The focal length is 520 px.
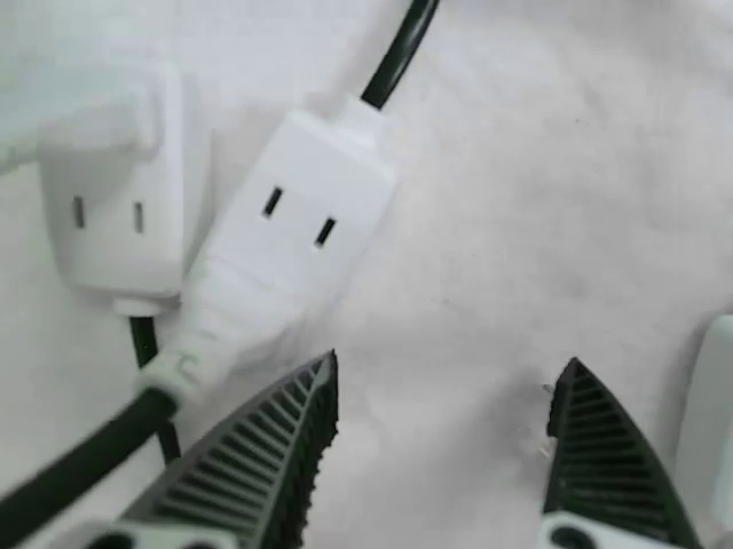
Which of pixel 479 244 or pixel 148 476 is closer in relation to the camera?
pixel 479 244

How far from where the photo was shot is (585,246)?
0.13 metres

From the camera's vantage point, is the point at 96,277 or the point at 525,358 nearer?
the point at 96,277

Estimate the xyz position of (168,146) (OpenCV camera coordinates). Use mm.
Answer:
(-40, -26, 106)

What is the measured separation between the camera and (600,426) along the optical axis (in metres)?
0.10

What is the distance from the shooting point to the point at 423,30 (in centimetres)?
11.7

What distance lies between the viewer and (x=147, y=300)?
0.415ft

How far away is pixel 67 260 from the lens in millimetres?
119

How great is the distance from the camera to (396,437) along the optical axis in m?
0.15

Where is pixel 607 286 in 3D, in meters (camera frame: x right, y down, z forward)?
(0.062, 0.003, 0.134)

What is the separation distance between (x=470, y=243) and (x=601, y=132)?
0.133 feet

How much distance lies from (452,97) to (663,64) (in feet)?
0.16

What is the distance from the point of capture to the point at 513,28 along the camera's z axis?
0.391 feet

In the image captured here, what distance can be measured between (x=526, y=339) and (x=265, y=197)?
7.8 cm

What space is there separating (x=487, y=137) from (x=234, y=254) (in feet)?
0.22

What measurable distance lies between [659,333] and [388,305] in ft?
0.23

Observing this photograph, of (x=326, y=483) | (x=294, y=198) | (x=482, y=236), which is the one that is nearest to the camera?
(x=294, y=198)

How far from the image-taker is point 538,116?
0.12m

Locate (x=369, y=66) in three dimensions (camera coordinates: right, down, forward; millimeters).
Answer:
(1, -49, 122)

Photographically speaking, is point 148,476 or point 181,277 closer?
point 181,277

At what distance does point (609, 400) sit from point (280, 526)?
0.229 feet

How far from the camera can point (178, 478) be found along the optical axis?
0.09 meters

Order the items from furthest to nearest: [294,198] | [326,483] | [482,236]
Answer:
[326,483], [482,236], [294,198]
